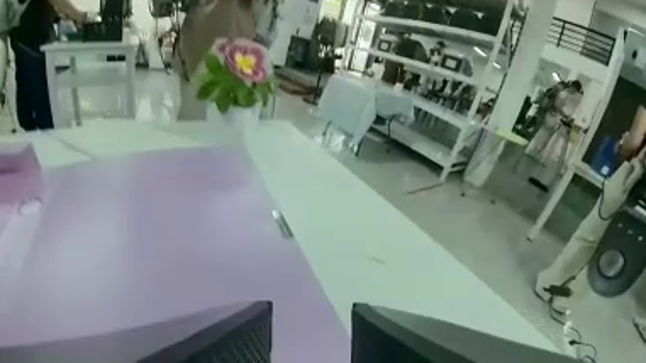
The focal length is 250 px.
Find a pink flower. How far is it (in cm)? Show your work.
Position in the image: (248, 61)
Opposite edges: (224, 61), (267, 61)
Apparent size = 267 - 224 = 43 px
True size ≈ 5.9 cm
Distance = focal length * true size / apparent size = 250 * 5.9 / 43 = 34.3 cm
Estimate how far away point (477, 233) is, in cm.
184.4
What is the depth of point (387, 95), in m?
2.275
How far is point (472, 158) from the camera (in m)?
2.622
